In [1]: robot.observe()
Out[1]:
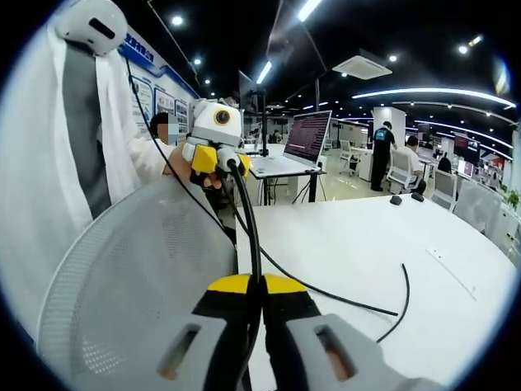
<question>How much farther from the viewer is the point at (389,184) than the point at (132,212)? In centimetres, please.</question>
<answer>Approximately 291 centimetres.</answer>
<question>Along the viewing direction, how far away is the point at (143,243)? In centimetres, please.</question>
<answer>Maybe 19 centimetres.</answer>
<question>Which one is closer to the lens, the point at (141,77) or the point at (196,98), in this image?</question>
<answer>The point at (141,77), I think.</answer>
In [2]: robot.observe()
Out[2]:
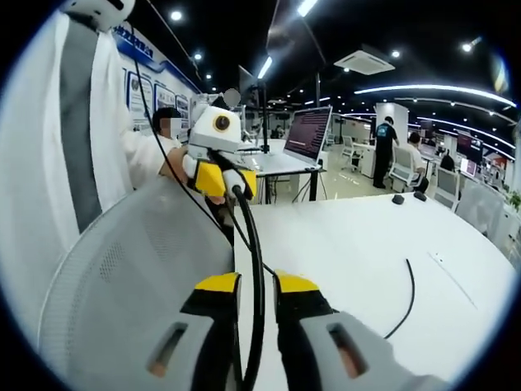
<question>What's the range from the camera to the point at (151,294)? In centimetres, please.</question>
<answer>Depth: 17 centimetres.</answer>
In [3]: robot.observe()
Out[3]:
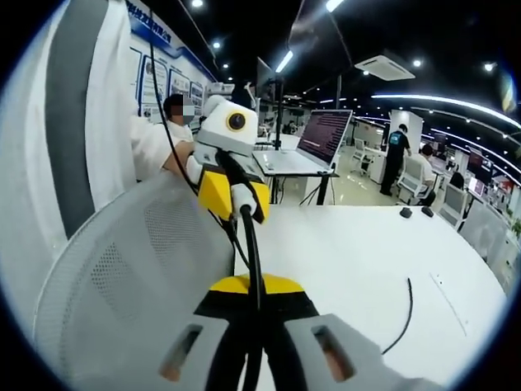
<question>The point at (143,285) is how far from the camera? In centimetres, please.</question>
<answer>Close to 16 centimetres.</answer>
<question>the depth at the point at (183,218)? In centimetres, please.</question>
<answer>Maybe 28 centimetres.</answer>
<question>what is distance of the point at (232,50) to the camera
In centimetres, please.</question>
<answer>Estimated at 291 centimetres.</answer>
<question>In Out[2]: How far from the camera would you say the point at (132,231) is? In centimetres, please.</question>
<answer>Looks like 19 centimetres.</answer>
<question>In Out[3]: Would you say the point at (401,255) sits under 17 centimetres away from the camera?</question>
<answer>No.</answer>
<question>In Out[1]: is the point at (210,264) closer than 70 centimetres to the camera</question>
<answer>Yes.</answer>
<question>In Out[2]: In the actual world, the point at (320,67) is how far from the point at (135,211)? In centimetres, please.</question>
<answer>About 62 centimetres apart.</answer>
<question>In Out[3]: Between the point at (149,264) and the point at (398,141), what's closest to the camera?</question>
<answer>Closer: the point at (149,264)</answer>
